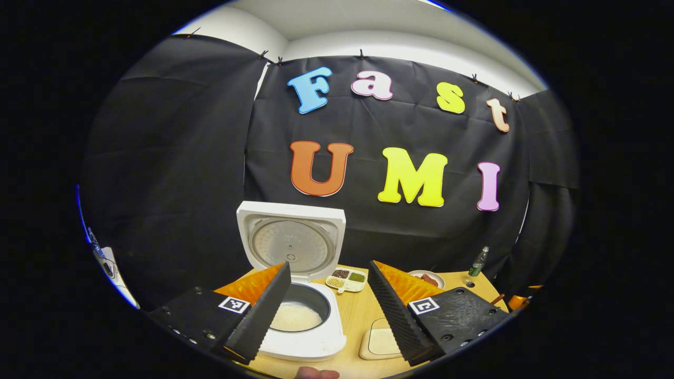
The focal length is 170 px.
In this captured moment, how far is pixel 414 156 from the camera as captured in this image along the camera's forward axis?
0.710 metres

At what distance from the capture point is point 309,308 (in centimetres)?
36.2

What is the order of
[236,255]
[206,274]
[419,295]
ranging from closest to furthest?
[419,295]
[206,274]
[236,255]

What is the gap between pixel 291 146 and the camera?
79.6cm

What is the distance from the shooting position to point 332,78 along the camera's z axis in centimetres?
72.0

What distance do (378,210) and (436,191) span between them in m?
0.306

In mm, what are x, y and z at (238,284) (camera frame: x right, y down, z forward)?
(-70, 74, 87)

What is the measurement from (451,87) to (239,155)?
124.6 centimetres

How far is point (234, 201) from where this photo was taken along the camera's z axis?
75.2cm

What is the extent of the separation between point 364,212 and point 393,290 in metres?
0.685

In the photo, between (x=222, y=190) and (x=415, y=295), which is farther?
(x=222, y=190)

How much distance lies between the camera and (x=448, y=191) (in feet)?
2.258

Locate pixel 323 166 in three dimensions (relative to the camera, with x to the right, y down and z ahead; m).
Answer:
(-0.065, -0.145, 0.785)

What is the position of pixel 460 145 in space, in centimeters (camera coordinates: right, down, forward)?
(62.5, -27.2, 64.8)

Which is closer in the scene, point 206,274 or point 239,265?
point 206,274

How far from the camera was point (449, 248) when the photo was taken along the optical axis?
686 mm

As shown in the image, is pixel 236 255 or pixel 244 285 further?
pixel 236 255

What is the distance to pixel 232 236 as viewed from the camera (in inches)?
29.26

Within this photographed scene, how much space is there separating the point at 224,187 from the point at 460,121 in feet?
4.133

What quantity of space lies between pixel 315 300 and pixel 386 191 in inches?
23.21

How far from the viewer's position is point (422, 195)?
718 millimetres

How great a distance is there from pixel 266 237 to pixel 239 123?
73.1cm

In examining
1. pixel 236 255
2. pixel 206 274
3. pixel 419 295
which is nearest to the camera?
pixel 419 295
